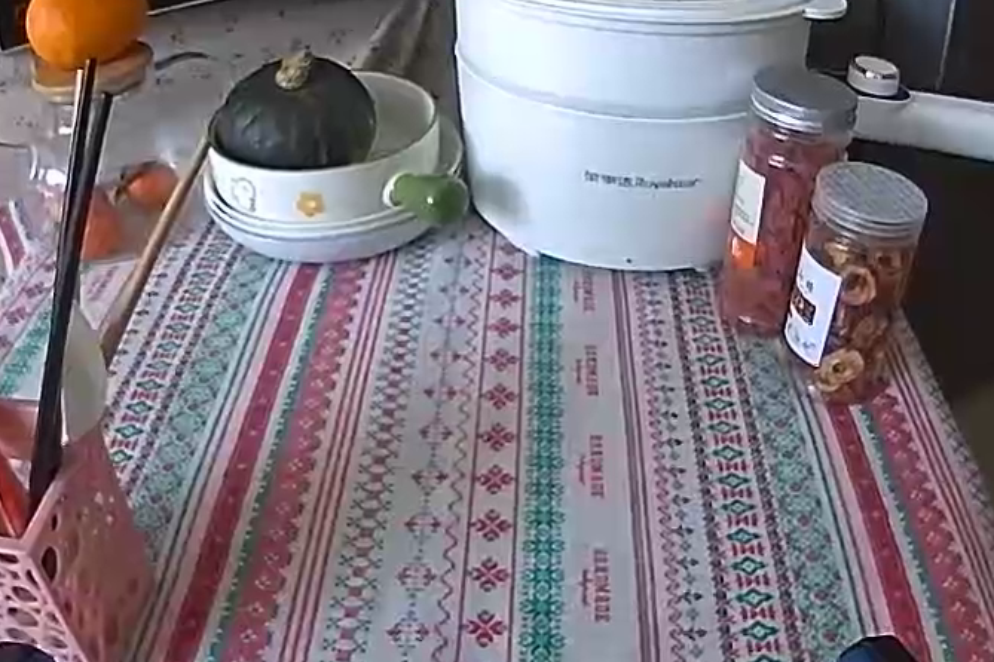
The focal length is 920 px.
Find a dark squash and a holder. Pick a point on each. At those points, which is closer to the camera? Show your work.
Dark squash: at (300, 109), depth ≈ 53.0 cm
Holder: at (70, 585), depth ≈ 31.6 cm
Compare the depths: 31.6 < 53.0
Answer: holder
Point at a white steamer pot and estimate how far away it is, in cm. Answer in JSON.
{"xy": [606, 69], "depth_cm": 45.1}
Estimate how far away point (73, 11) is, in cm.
49.9
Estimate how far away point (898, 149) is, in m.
0.609
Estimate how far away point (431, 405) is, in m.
0.473
